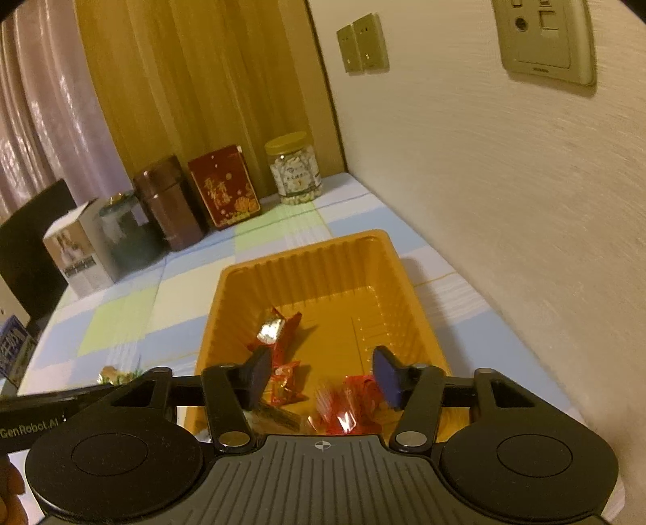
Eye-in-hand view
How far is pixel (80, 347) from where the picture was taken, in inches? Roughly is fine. Roughly 17 in
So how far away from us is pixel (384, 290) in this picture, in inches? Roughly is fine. Roughly 13 in
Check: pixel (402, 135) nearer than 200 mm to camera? No
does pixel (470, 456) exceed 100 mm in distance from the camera No
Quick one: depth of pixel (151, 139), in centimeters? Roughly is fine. Roughly 54 cm
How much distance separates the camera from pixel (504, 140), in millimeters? Roughly 200 mm
